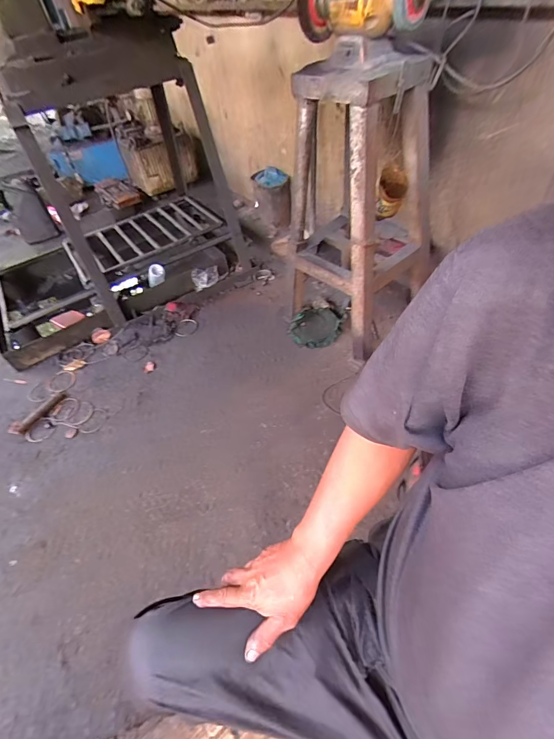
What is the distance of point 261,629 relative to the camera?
0.427m

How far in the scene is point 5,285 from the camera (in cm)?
170.9

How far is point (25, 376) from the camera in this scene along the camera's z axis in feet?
4.803

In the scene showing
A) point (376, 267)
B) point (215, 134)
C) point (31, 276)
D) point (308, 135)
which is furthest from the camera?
point (215, 134)

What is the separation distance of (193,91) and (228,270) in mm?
698

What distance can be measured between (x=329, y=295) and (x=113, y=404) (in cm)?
95.4

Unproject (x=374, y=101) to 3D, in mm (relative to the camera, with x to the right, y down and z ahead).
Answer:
(231, -633, 865)

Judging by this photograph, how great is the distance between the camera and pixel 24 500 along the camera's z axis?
1.116 metres

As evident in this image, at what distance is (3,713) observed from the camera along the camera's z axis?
790mm

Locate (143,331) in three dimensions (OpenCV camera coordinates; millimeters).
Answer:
(-565, -161, 1550)

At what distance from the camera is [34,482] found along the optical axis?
1.158 m

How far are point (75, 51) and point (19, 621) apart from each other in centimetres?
160.9

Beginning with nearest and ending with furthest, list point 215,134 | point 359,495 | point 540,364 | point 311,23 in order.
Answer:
1. point 540,364
2. point 359,495
3. point 311,23
4. point 215,134

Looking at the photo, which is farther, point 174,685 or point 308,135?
point 308,135

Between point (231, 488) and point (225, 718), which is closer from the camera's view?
point (225, 718)

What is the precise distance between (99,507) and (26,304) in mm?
1222

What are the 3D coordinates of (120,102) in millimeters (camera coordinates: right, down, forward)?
(-962, -1639, 2253)

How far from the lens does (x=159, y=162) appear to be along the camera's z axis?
2.273m

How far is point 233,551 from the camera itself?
0.949 metres

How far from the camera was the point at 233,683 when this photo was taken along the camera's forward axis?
427mm

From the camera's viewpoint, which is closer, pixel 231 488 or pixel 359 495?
pixel 359 495

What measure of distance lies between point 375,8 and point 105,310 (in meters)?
1.316

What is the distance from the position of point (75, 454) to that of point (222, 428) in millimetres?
501
